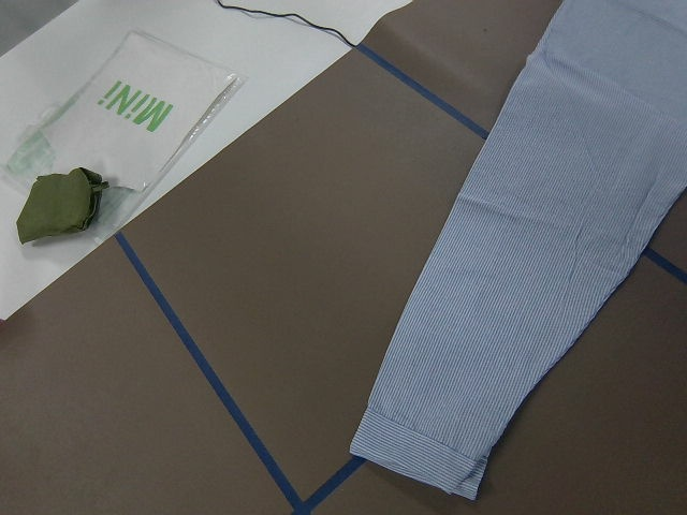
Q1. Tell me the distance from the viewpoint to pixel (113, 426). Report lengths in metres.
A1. 0.518

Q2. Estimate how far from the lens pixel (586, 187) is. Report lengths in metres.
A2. 0.519

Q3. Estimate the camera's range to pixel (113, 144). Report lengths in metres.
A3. 0.838

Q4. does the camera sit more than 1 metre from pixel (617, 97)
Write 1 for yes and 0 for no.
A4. 0

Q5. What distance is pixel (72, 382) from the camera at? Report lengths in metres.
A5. 0.549

